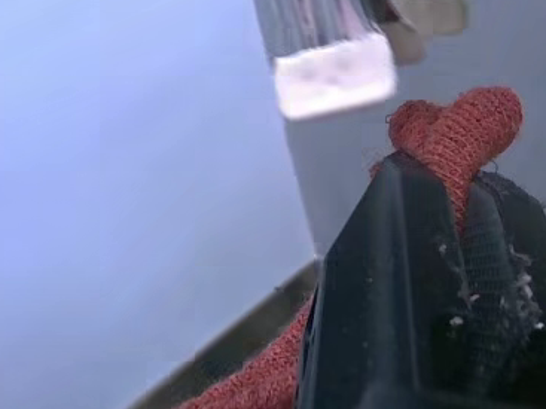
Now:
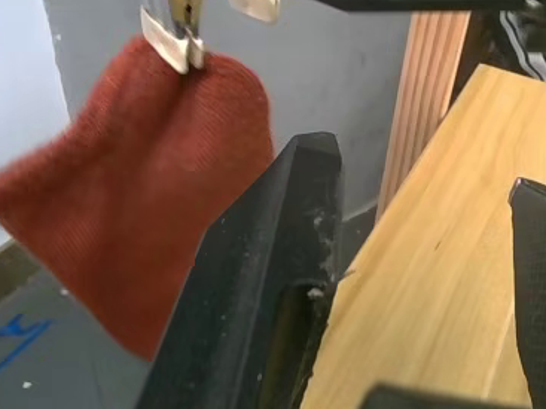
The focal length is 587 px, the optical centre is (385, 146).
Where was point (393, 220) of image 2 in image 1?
out of view
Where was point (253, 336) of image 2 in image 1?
on the gripper
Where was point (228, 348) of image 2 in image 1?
on the gripper
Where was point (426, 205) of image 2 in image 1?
out of view
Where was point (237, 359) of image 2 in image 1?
on the gripper
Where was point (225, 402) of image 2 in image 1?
on the gripper
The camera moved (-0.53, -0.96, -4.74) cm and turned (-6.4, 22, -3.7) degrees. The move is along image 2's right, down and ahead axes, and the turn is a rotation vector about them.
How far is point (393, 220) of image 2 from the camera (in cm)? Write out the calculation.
Same point in image 1: out of view, so can't triangulate
Estimated depth: about 39.6 cm
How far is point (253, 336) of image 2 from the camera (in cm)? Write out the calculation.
Same point in image 1: it moves with the camera, so can't triangulate
Estimated depth: about 5.7 cm
